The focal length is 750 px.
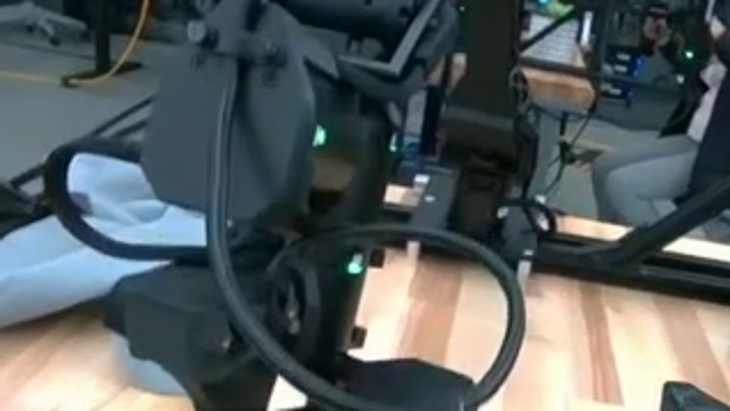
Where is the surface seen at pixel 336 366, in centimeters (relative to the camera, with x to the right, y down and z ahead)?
(-1.2, 7.0, 32.7)

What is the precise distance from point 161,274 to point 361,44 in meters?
0.126

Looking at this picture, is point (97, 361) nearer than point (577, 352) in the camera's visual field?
Yes

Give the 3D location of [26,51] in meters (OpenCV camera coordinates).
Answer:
(-2.098, -0.947, 5.235)

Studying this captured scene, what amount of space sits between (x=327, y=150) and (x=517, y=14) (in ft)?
1.197

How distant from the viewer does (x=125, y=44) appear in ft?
16.850

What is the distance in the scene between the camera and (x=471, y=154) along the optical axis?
68.6 centimetres

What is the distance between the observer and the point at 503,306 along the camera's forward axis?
0.632 m

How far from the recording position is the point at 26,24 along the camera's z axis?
547.0 centimetres

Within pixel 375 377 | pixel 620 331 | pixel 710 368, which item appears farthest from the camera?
pixel 620 331

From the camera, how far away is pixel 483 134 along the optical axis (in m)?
0.660

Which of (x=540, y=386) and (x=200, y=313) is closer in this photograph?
(x=200, y=313)

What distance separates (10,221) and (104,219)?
0.226 feet

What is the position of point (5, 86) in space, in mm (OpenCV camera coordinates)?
(-1916, -627, 4496)

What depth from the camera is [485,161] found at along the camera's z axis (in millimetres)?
697

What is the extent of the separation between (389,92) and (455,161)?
39.7cm

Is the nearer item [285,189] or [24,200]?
[285,189]

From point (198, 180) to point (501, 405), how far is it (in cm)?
29.8

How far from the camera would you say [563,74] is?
197.2cm

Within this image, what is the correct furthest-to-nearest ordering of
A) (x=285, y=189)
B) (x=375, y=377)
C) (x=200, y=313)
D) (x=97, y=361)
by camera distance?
(x=97, y=361)
(x=375, y=377)
(x=200, y=313)
(x=285, y=189)

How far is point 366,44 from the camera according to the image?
32.5 cm

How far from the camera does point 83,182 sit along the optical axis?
71.7 centimetres

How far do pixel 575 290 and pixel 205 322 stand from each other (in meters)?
0.467
